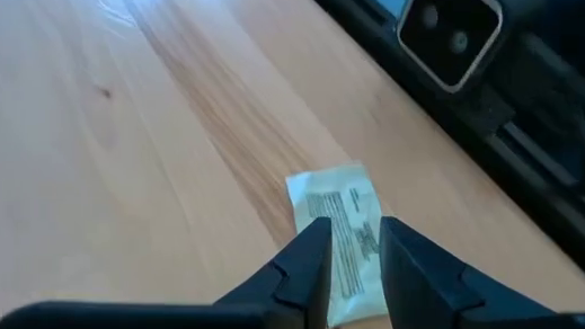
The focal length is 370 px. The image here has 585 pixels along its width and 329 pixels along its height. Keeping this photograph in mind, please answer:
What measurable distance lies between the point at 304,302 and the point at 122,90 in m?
0.160

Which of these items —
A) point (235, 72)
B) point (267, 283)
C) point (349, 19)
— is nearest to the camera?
point (267, 283)

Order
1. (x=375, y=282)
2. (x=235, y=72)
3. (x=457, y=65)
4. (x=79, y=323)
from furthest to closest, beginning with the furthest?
(x=235, y=72)
(x=457, y=65)
(x=375, y=282)
(x=79, y=323)

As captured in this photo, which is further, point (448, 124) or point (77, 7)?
point (77, 7)

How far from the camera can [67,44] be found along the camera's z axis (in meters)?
0.199

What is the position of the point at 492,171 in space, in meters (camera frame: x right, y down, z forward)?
(0.090, 0.003, 0.159)

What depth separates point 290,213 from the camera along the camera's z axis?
14.7cm

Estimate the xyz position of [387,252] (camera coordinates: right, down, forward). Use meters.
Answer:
(0.024, 0.022, 0.090)

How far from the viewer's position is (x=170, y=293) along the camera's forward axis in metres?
0.132

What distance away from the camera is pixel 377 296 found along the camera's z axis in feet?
0.417

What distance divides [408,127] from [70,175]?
5.91 inches

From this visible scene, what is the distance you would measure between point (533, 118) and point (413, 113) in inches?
2.02

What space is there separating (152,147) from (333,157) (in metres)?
0.080

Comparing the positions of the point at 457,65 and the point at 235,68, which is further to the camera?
the point at 235,68

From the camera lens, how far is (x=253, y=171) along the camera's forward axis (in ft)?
0.518

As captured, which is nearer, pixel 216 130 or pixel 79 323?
pixel 79 323

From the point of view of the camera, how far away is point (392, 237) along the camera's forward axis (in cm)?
8.7

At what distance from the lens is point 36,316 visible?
0.119ft

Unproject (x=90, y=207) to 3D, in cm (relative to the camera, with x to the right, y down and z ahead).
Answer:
(-8.1, 1.7, 15.0)

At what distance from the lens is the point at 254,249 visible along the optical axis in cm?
14.0

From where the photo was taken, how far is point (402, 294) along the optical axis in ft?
0.260

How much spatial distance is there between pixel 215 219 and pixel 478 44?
126 mm

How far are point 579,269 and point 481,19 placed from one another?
0.105m
